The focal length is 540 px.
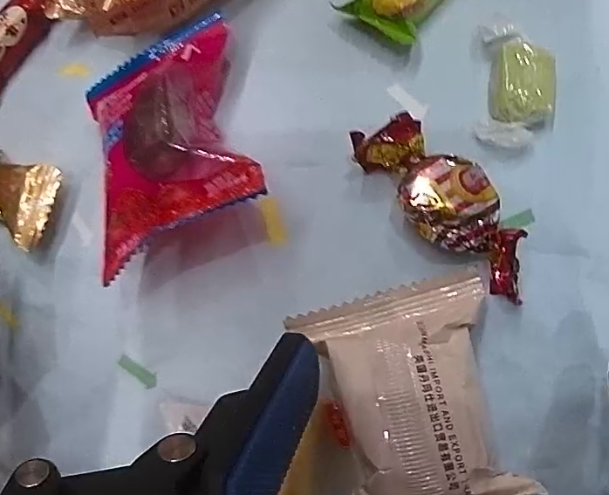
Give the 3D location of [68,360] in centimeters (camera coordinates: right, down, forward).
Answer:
(-8.1, 3.8, 16.6)

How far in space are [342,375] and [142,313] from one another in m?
0.07

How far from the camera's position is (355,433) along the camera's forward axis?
119 millimetres

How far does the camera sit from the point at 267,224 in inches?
6.22

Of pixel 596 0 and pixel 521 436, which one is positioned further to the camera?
pixel 596 0

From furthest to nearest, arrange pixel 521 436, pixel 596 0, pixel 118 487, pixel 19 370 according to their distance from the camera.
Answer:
1. pixel 19 370
2. pixel 596 0
3. pixel 521 436
4. pixel 118 487

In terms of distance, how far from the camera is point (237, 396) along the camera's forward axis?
0.10m

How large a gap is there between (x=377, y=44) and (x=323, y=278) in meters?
0.08

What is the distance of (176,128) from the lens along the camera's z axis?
139 mm

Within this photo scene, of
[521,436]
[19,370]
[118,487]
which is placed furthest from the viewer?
[19,370]

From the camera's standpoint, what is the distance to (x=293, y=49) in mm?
170

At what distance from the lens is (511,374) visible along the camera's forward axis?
13.1 centimetres

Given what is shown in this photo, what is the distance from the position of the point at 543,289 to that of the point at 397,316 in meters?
0.04

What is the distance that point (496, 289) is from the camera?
135 millimetres

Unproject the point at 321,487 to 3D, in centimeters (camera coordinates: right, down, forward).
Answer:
(0.1, 6.5, 13.7)

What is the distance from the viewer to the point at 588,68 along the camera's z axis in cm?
14.3

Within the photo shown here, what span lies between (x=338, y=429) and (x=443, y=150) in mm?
83

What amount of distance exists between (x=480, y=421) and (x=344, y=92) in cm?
10.4

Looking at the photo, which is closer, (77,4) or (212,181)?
(212,181)

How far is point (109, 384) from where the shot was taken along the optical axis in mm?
160

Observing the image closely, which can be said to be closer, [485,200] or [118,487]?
[118,487]

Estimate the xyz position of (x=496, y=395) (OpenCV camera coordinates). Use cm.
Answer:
(4.8, 4.0, 13.1)

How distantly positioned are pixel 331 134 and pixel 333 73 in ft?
0.07
